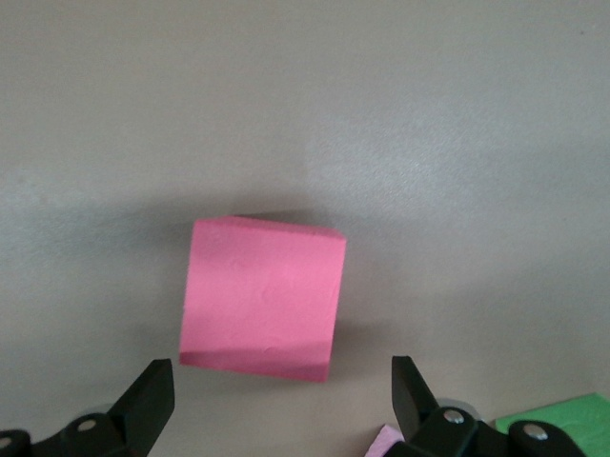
Prompt: Which side would I find the green block at <583, 416> on relative to my fingers, left or right?
Response: Right

Prompt: How far ahead of the fingertips is the green block at <583, 416>, measured along the gripper's pointing direction?
Response: 1.0in

Prompt: Distance, please: fingertips to the pink block at <263, 283>.
Response: 1.7in

Prompt: From the camera's perspective on the wrist, up or down to point at the green block at <583, 416>?
Response: Down

